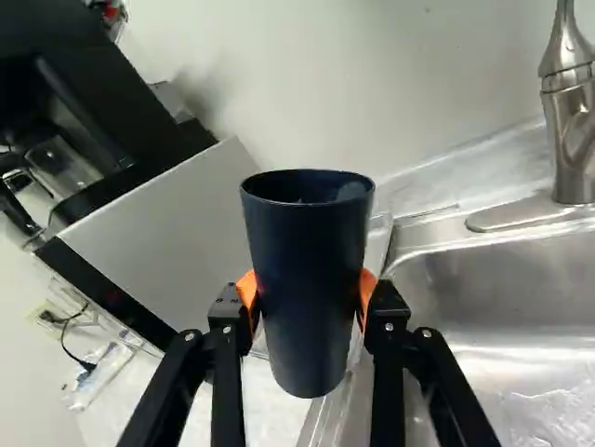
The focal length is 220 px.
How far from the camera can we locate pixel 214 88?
50.7 cm

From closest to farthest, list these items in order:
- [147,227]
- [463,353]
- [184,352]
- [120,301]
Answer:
[184,352], [120,301], [147,227], [463,353]

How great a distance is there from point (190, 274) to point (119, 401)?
18.82 inches

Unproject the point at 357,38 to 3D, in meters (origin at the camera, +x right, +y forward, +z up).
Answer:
(0.083, 0.355, 0.312)

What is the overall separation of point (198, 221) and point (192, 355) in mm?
303

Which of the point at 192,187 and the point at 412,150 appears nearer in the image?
the point at 192,187

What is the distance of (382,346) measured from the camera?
11.3 centimetres

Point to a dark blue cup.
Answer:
(309, 278)

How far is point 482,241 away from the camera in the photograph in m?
0.33

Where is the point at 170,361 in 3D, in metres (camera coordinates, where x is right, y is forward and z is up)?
(-0.065, 0.106, -0.062)

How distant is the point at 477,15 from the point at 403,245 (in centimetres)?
34.3

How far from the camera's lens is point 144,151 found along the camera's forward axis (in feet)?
1.20

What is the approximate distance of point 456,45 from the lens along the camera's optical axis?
315 mm

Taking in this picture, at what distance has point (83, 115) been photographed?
316mm

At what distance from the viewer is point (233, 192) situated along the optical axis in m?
0.44

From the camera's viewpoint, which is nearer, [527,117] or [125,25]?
[527,117]

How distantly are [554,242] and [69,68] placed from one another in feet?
2.33

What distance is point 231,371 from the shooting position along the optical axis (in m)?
0.10
